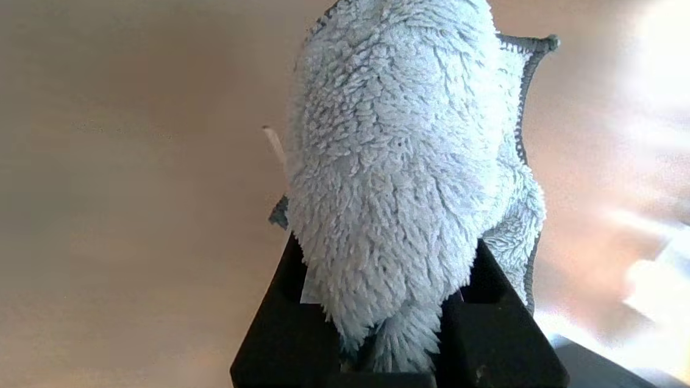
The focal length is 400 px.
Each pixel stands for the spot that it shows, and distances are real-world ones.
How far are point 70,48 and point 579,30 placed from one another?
480mm

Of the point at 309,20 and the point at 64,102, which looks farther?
the point at 309,20

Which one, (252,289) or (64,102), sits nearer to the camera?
(64,102)

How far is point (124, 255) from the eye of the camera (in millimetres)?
250

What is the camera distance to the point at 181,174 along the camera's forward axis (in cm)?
25.1

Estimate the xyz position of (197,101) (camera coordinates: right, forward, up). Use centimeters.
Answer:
(-8.8, 23.6, 5.5)

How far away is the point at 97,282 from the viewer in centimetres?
24.6

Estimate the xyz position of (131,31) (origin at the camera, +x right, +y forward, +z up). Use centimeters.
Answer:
(-10.8, 20.1, 8.2)

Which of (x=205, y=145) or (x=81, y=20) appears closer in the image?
(x=81, y=20)

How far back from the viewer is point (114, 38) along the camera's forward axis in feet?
0.651

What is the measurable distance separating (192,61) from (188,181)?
75mm

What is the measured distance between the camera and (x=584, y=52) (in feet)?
1.506

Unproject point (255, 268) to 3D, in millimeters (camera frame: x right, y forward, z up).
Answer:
(-72, 315, -59)

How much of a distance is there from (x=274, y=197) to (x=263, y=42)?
0.110m

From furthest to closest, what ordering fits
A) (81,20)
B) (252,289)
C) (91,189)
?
(252,289)
(91,189)
(81,20)

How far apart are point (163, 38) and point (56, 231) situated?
12.4 cm

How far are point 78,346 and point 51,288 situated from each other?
50mm

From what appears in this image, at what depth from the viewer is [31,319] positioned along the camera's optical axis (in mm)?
232

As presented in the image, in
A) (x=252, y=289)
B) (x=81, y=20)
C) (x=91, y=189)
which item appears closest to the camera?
(x=81, y=20)

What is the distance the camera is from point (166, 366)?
30.0cm

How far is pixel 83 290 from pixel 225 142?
0.413 ft

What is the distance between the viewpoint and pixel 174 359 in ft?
0.989

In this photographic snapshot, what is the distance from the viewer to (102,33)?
19.5 cm
